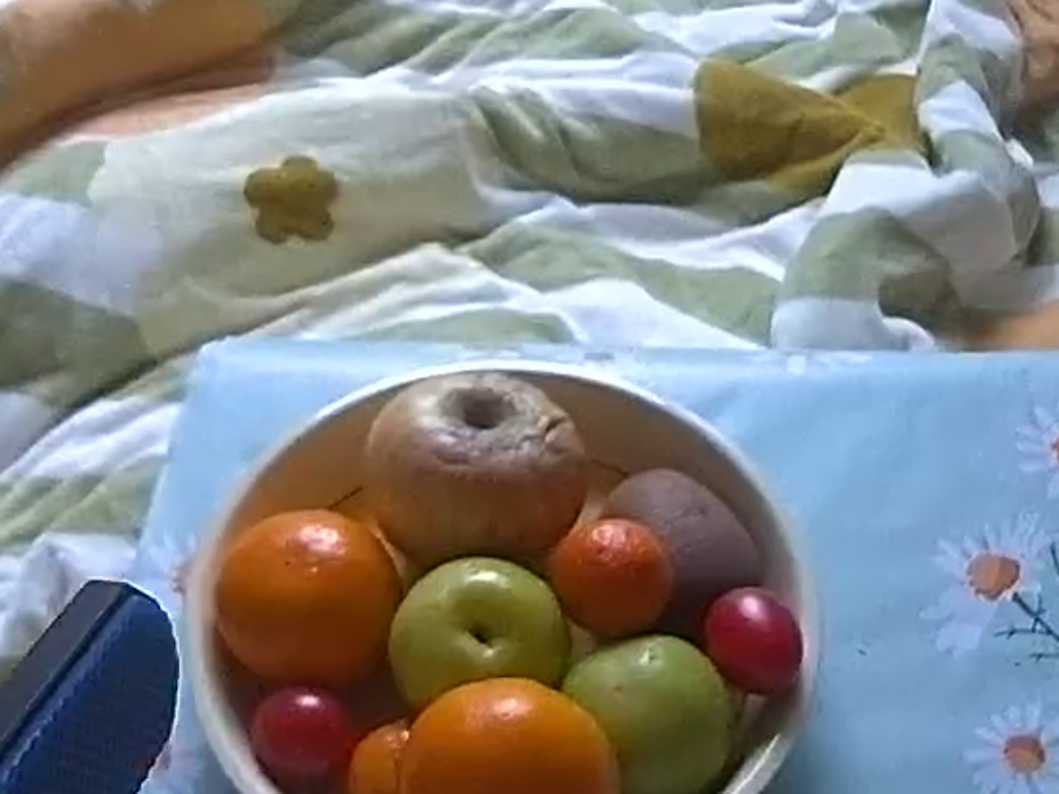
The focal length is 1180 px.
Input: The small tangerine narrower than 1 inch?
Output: no
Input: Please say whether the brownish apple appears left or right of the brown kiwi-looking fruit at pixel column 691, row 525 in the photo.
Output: left
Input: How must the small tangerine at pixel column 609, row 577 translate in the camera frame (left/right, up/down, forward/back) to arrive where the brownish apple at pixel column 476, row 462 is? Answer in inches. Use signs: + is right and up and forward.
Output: (-1.6, 1.2, 0.5)
